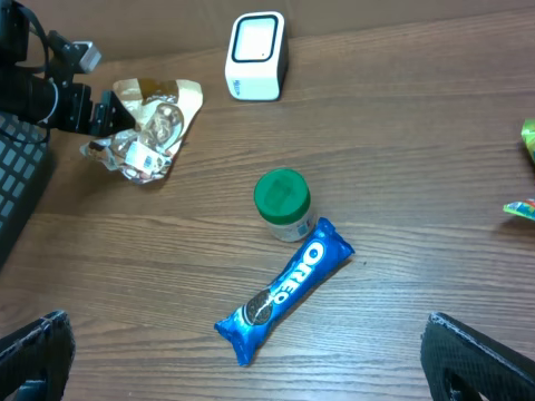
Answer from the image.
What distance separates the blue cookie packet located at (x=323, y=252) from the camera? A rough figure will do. 0.43 m
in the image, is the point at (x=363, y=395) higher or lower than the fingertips lower
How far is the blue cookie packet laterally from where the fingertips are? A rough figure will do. 0.09 m to the right
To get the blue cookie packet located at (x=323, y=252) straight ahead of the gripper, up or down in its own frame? down
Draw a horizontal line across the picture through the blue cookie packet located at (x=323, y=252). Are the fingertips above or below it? below
